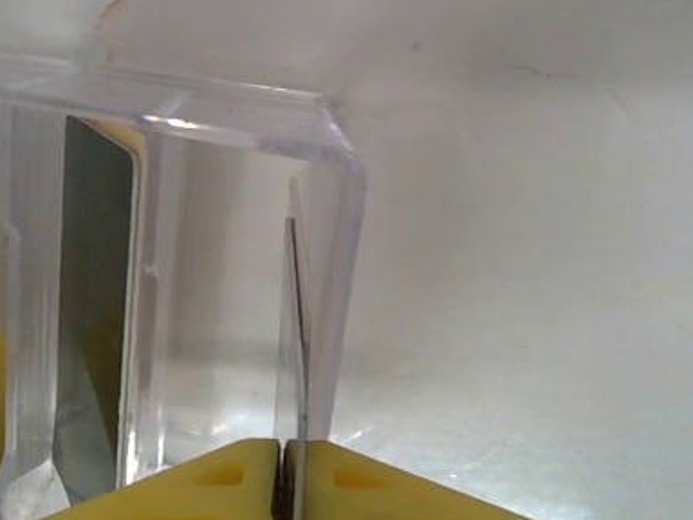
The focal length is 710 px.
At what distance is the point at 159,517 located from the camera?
7.1 cm

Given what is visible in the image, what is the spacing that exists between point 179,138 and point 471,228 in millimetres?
70

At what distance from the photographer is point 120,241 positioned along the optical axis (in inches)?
6.71

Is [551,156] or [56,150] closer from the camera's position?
[551,156]

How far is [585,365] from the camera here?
15.7 cm

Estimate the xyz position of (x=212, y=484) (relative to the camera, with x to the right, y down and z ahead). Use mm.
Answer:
(-15, 24, 77)

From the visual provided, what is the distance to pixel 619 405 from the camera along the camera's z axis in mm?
158

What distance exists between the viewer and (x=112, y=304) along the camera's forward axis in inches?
6.84

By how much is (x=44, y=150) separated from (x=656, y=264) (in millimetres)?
142

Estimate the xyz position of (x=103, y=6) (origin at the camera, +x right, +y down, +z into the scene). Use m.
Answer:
(-0.058, -0.061, 0.161)

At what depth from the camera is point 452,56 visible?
0.481ft

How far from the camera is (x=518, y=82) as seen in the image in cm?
14.5

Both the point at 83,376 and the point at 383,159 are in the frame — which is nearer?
the point at 383,159

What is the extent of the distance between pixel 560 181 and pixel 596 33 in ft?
0.097

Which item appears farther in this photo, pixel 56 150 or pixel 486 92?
pixel 56 150

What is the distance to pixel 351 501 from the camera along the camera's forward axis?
7.4 cm

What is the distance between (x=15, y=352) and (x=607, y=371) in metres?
0.137
